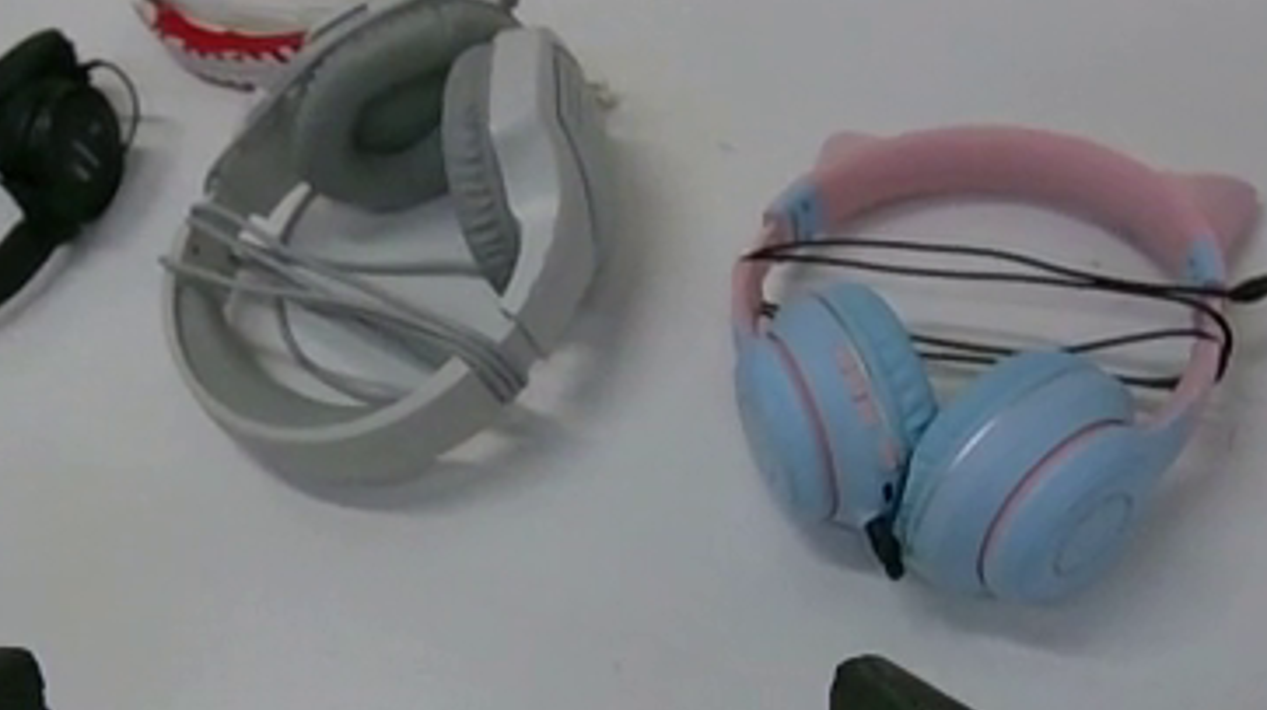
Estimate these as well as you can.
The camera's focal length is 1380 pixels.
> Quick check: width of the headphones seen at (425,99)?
20.7 cm
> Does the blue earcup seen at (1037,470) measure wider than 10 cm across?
Nope
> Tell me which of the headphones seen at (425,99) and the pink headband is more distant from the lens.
The headphones
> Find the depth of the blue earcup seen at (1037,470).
42.2 cm
